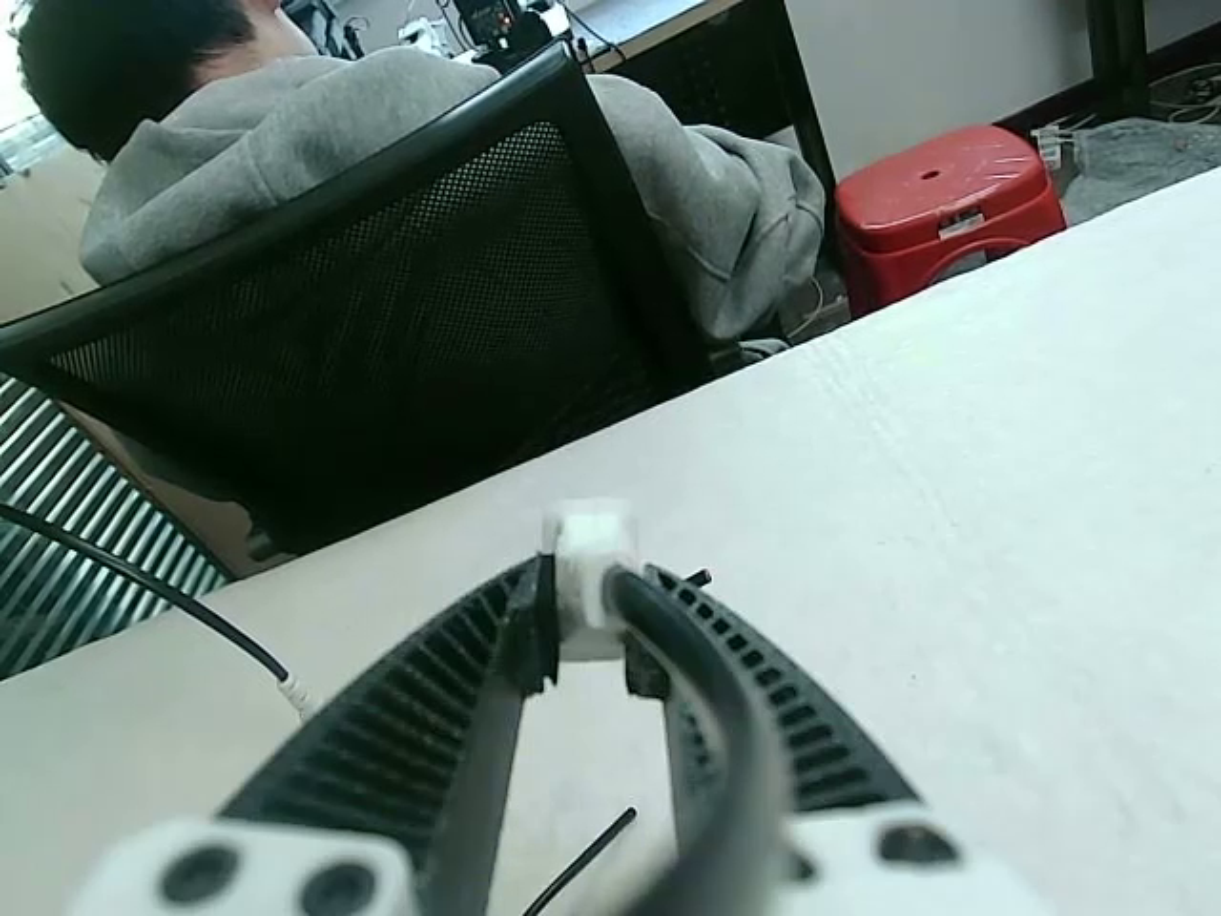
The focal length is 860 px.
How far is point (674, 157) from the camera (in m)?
0.555
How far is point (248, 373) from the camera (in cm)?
55.4
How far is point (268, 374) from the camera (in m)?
0.558
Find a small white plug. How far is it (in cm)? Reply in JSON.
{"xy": [586, 575], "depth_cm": 13.1}
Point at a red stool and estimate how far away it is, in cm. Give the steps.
Position in the image: (945, 193)
Edge pixels: (839, 251), (1043, 164)
Apparent size = sqrt((1043 - 839)^2 + (251 - 164)^2) = 222 px
Real size ≈ 22.7 cm
Depth = focal length * real size / apparent size = 860 * 22.7 / 222 = 87.9 cm
